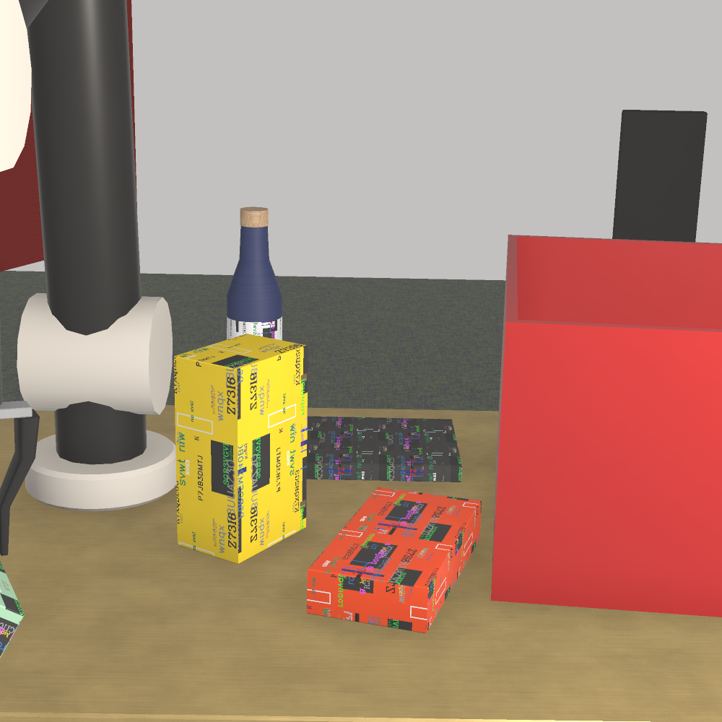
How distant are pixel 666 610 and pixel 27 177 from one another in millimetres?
5297

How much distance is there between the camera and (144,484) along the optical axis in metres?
1.113

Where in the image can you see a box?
[395, 559]

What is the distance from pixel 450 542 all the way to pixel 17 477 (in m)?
0.364

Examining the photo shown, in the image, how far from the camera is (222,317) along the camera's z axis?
494.7cm

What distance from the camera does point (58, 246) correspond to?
1.060 meters

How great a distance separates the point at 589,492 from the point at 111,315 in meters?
0.443

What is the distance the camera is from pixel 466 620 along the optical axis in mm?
919

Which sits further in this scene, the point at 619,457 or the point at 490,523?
the point at 490,523

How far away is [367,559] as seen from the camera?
931mm

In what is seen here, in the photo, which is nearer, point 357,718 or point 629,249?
point 357,718

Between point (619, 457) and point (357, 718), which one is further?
point (619, 457)

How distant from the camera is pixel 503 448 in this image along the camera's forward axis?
917 millimetres

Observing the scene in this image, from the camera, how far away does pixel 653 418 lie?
2.946 ft

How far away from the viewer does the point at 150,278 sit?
18.521ft

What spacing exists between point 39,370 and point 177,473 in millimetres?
169

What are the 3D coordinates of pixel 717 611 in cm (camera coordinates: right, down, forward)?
(26.8, 18.8, 93.1)

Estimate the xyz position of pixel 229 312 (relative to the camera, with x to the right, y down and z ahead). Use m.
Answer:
(-0.141, -0.051, 1.327)
